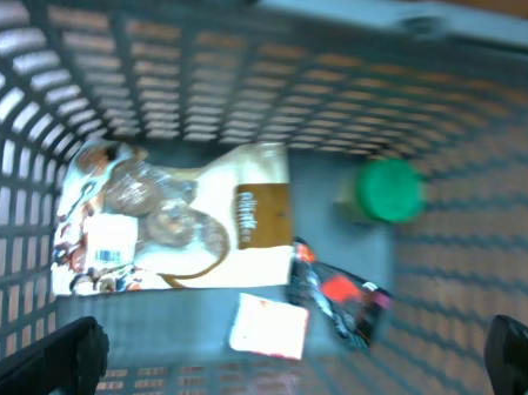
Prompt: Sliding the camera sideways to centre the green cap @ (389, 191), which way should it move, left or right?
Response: right

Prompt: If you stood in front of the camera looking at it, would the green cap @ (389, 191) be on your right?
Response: no

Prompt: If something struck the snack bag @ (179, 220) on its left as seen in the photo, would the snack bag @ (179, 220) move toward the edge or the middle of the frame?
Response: the middle

